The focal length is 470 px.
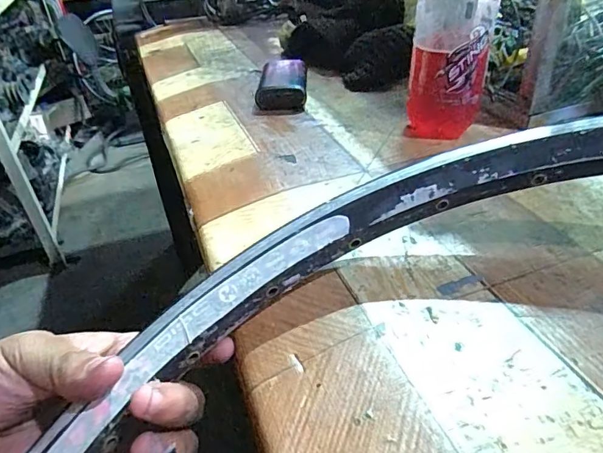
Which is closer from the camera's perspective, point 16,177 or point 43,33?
point 16,177

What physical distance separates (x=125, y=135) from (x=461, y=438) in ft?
8.442

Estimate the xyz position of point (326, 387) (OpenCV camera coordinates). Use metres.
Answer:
(0.010, 0.066, 0.192)

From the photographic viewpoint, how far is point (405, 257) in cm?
25.1

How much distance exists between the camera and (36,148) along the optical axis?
184.2cm

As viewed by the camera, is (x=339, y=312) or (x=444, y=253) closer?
(x=339, y=312)

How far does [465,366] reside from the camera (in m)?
0.190

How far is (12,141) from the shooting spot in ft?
4.826

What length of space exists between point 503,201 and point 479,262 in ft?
0.205

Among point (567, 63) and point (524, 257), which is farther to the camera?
point (567, 63)

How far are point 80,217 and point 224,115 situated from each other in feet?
5.797

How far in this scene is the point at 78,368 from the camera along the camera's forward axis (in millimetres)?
183

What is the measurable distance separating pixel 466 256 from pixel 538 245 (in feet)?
0.133

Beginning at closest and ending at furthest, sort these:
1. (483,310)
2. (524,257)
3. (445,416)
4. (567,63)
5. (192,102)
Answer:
(445,416)
(483,310)
(524,257)
(567,63)
(192,102)

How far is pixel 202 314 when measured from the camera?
210 millimetres

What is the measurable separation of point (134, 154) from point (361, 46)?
2100mm

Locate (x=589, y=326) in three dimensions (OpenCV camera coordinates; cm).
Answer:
(12.6, 4.4, 20.4)

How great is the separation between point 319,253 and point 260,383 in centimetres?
6.5

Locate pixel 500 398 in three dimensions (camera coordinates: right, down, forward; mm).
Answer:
(76, 66, 178)

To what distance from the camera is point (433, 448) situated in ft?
0.540

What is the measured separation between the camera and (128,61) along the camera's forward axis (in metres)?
0.854

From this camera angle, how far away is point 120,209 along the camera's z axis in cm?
200.8

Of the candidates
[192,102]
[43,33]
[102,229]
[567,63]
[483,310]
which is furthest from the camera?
[43,33]
